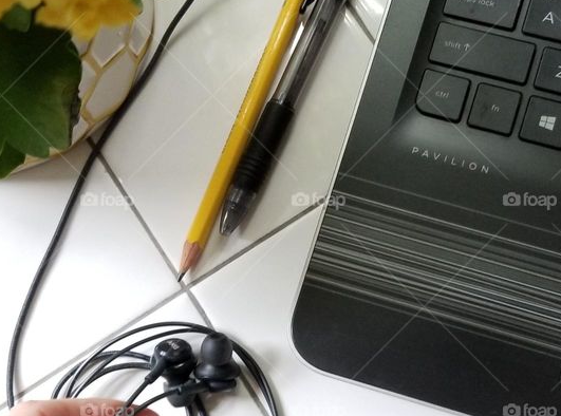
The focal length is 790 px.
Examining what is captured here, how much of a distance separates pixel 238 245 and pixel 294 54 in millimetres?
126

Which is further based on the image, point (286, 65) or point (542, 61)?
point (286, 65)

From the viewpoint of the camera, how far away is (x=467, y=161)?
424 millimetres

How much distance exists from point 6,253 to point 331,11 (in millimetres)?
254

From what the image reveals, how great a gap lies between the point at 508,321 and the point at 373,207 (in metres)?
0.09

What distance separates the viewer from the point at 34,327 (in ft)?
1.60

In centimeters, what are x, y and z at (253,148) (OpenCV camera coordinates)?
(-2, -4, 49)

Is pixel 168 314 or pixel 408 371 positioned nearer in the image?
pixel 408 371

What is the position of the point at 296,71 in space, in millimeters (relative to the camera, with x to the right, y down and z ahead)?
(10, -86, 504)

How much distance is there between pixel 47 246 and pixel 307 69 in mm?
198

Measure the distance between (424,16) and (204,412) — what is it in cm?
26

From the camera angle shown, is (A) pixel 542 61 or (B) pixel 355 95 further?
(B) pixel 355 95

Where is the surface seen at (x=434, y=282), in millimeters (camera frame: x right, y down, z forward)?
(82, 40, 415)

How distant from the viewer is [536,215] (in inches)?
16.6

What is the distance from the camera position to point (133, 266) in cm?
49

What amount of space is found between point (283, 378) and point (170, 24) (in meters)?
0.23

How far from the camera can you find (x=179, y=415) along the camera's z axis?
0.48 m

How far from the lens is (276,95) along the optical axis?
503 mm

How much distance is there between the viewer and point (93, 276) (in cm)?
49

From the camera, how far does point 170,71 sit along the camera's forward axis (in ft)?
1.69

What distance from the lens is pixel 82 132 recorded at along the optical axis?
0.48 m
